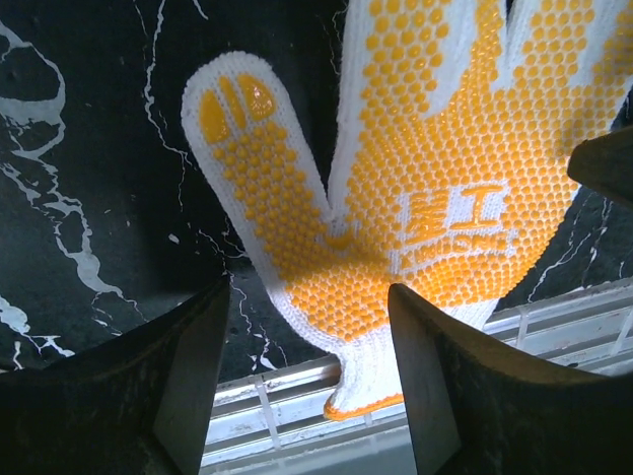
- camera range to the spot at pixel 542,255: 0.180 m
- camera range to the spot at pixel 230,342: 0.168 m
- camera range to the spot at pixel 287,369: 0.186 m
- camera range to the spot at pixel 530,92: 0.127 m
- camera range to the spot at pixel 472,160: 0.137 m
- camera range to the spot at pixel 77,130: 0.110 m
